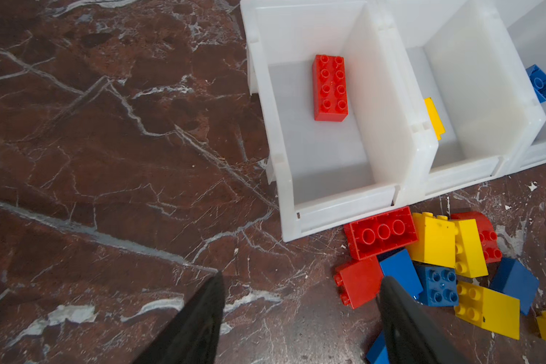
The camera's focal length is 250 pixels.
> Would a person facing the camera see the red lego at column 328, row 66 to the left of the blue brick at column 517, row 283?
No.
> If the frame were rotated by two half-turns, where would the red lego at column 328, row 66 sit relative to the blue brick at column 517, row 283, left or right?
Left.
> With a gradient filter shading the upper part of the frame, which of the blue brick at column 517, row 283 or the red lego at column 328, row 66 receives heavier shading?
The red lego.
